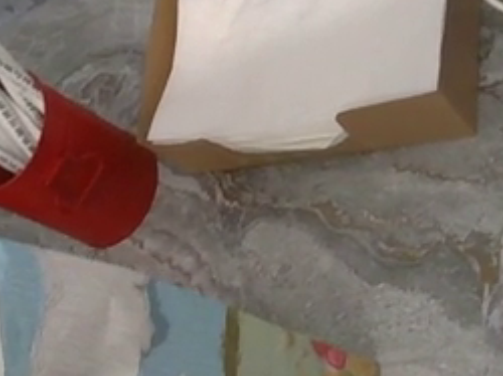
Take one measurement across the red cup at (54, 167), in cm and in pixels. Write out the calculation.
True size: about 8.8 cm
Opposite edges: (33, 220), (80, 104)
Apparent size = sqrt((80 - 33)^2 + (220 - 104)^2) = 125 px
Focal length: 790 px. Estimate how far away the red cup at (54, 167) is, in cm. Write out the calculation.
Distance from the camera = focal length * true size / apparent size = 790 * 8.8 / 125 = 55.6 cm
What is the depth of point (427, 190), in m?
0.446
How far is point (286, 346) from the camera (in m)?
0.357
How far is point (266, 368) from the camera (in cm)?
34.1
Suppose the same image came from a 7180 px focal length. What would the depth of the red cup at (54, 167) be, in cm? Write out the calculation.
Distance from the camera = focal length * true size / apparent size = 7180 * 8.8 / 125 = 505.5 cm
